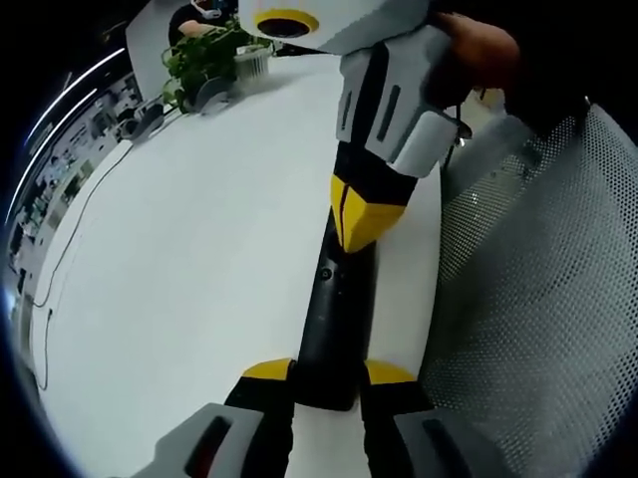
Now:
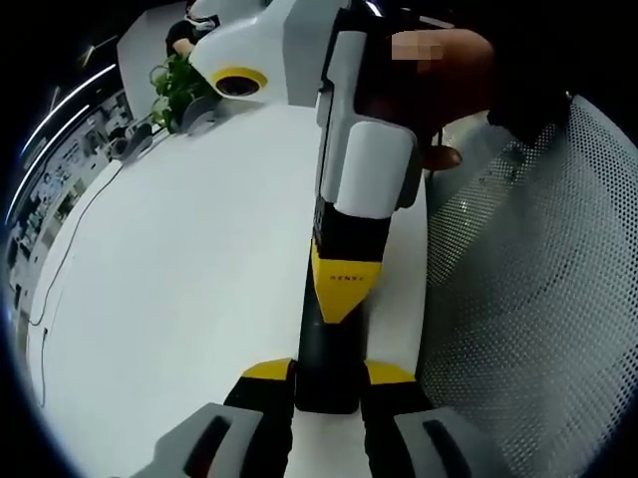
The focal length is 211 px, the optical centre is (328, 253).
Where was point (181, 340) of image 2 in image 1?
[186, 323]
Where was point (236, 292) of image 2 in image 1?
[244, 277]
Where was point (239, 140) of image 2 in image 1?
[253, 122]
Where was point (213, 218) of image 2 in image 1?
[224, 200]
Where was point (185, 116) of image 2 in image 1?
[199, 96]
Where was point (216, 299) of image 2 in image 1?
[223, 283]
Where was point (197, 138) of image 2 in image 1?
[211, 119]
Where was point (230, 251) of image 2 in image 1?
[239, 235]
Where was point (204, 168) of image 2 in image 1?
[216, 149]
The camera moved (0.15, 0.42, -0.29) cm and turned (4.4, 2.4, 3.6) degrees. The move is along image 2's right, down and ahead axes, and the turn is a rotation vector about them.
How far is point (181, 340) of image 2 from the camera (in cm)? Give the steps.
Match in image 1: (186, 323)
Lens distortion: too large to triangulate
Estimated depth ≈ 12.7 cm
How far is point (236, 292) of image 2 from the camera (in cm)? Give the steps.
Match in image 1: (244, 277)
Lens distortion: too large to triangulate
Estimated depth ≈ 15.2 cm
